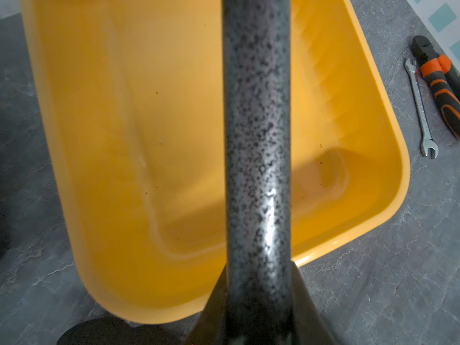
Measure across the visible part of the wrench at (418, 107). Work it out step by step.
Real size ~ 13.6 cm
Edges: (406, 59), (431, 158)
Size in the image = sqrt((431 - 406)**2 + (158 - 59)**2) = 102 px
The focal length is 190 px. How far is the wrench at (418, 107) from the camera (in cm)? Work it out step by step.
Distance = focal length * real size / size in the image = 190 * 13.6 / 102 = 25.3 cm
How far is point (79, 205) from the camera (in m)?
0.116
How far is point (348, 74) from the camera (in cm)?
19.9
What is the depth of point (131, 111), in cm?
19.6
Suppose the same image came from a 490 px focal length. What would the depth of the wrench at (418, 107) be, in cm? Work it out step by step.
Distance = focal length * real size / size in the image = 490 * 13.6 / 102 = 65.3 cm
